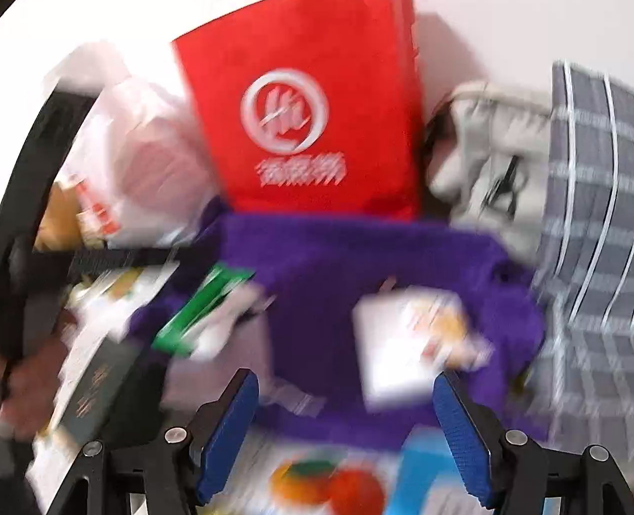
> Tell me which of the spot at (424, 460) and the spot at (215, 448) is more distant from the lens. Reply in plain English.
That's the spot at (424, 460).
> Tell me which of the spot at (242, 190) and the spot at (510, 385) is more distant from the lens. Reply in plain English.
That's the spot at (242, 190).
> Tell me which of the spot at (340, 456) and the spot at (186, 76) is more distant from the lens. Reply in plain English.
That's the spot at (186, 76).
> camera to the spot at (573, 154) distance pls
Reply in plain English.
Close to 5.8 inches.
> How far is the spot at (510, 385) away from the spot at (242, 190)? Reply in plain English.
roughly 13.4 inches
